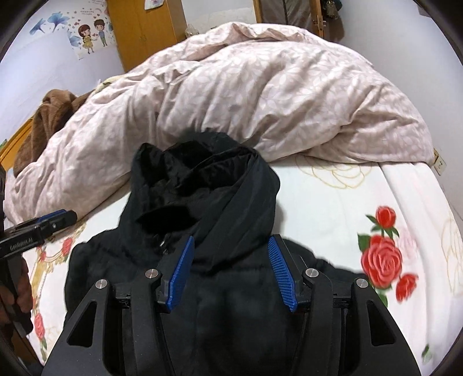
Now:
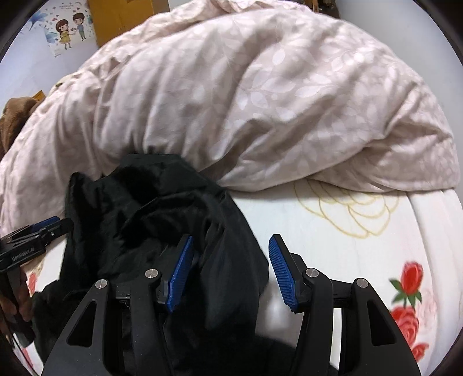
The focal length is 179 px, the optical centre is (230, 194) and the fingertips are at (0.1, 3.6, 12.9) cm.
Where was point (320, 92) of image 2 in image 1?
[305, 98]
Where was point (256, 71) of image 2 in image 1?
[270, 88]
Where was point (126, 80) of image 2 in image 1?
[191, 87]
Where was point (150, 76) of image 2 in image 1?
[210, 86]
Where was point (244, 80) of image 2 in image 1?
[263, 93]
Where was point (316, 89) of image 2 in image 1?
[303, 97]
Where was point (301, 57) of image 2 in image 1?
[295, 79]
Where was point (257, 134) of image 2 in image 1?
[271, 123]
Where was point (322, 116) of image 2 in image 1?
[307, 112]
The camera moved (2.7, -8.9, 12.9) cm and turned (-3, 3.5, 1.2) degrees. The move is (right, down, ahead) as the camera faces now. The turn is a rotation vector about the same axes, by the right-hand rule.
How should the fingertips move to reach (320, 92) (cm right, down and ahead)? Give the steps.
Match in image 1: (305, 98)
Lens distortion: too large to triangulate
Estimated depth ≈ 14.1 cm
Right of the camera ≈ 9.0 cm
Down from the camera ≈ -10.3 cm
From the fingertips = (right, down, depth) - fingertips = (9.0, -10.3, 14.1) - (0.1, 3.6, 12.9) = (8.9, -13.9, 1.2) cm
Between the fingers? no
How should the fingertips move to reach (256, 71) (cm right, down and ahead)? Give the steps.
Match in image 1: (270, 88)
Lens distortion: too large to triangulate
Estimated depth ≈ 15.1 cm
Right of the camera ≈ 2.7 cm
Down from the camera ≈ -12.7 cm
From the fingertips = (right, down, depth) - fingertips = (2.7, -12.7, 15.1) - (0.1, 3.6, 12.9) = (2.6, -16.3, 2.2) cm
Between the fingers? no
